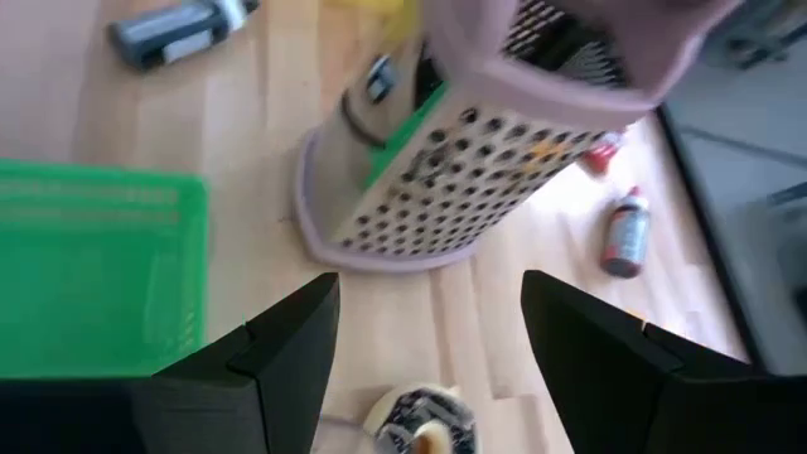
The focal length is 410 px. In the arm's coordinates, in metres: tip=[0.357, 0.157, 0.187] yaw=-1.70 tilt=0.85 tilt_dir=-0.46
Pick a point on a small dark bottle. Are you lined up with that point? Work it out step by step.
Small dark bottle: pixel (628, 228)
Spot straight below the gripper: (316, 367)
Offset right in the picture ≈ 0.308 m
Offset up in the picture ≈ 0.147 m
Picture right, in the arm's axes = (cos(yaw), sin(yaw)) = (cos(-1.70), sin(-1.70)) = (-0.129, -0.992)
Picture up, in the arm's axes = (-sin(yaw), cos(yaw)) = (0.992, -0.129)
Move = offset right × picture right + offset up × picture up = 0.308 × (-0.129, -0.992) + 0.147 × (0.992, -0.129) = (0.106, -0.324) m
New position = tip + move = (0.357, 0.157) + (0.106, -0.324) = (0.463, -0.167) m
Length of the move = √(0.106² + (-0.324)²) = 0.341 m
Lined up (within 0.02 m)? 0.341 ≥ 0.02, so no
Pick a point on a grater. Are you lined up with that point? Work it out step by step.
Grater: pixel (499, 81)
Spot straight below the gripper: (316, 367)
Offset right in the picture ≈ 0.027 m
Offset up in the picture ≈ 0.083 m
Picture right, in the arm's axes = (cos(yaw), sin(yaw)) = (cos(-1.70), sin(-1.70)) = (-0.129, -0.992)
Picture up, in the arm's axes = (-sin(yaw), cos(yaw)) = (0.992, -0.129)
Move = offset right × picture right + offset up × picture up = 0.027 × (-0.129, -0.992) + 0.083 × (0.992, -0.129) = (0.079, -0.037) m
New position = tip + move = (0.357, 0.157) + (0.079, -0.037) = (0.436, 0.120) m
Length of the move = √(0.079² + (-0.037)²) = 0.087 m
Lined up (within 0.02 m)? 0.087 ≥ 0.02, so no
